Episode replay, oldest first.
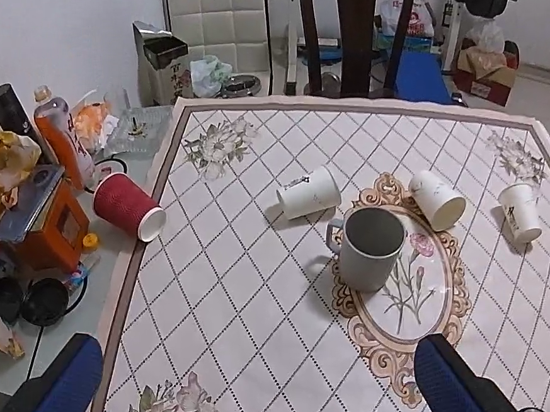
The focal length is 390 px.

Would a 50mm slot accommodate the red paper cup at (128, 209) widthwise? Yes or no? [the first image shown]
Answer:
no
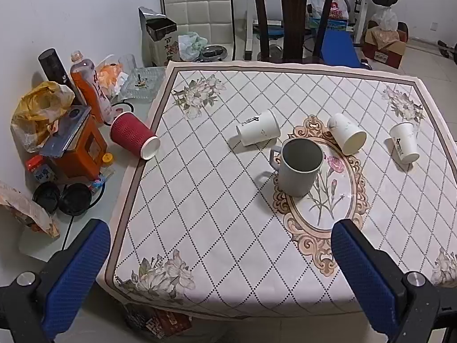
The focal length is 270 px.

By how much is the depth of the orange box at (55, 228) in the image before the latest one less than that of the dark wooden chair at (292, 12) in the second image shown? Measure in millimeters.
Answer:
724mm
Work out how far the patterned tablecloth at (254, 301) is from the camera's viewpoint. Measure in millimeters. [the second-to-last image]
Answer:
about 546mm
